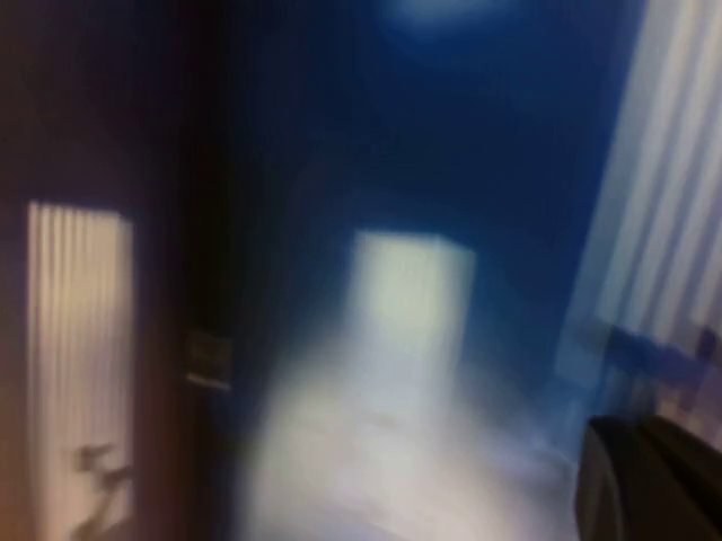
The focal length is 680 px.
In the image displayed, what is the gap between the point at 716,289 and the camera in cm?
12.3

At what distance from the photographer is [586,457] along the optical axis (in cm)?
11.6

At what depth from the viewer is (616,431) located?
0.356 feet

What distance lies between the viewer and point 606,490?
4.02 inches

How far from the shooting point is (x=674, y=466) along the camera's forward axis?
0.10 metres

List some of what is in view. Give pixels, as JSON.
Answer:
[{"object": "printed page", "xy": [417, 293]}]

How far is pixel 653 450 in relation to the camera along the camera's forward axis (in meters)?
0.10

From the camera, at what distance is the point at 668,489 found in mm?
90
